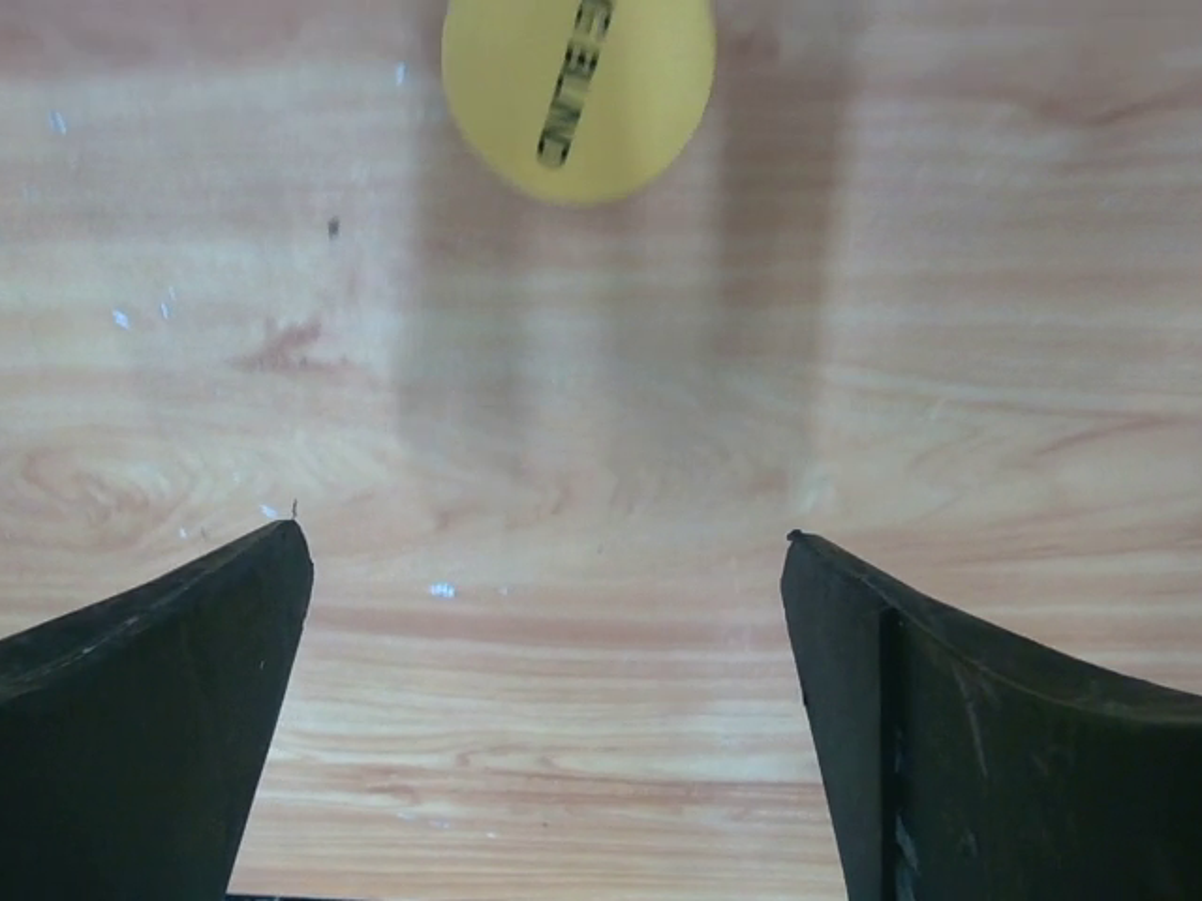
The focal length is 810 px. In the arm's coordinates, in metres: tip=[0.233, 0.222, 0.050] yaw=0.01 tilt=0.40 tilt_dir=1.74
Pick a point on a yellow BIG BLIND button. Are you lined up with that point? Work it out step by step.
Yellow BIG BLIND button: at (579, 76)
Going straight down, the gripper lands at: (560, 447)
Error right in the image ~ 0.005 m
Error up in the image ~ 0.077 m
Image right, in the arm's axes = (cos(yaw), sin(yaw)) = (cos(0.01), sin(0.01)) = (1.000, 0.010)
Image up, in the arm's axes = (-sin(yaw), cos(yaw)) = (-0.010, 1.000)
Move = error right * image right + error up * image up = 0.005 * (1.000, 0.010) + 0.077 * (-0.010, 1.000) = (0.004, 0.077) m
Target = tip + move = (0.233, 0.222) + (0.004, 0.077) = (0.237, 0.299) m
Length of the move = sqrt(0.004**2 + 0.077**2) = 0.077 m
Lined up (within 0.02 m)? 0.077 >= 0.02, so no
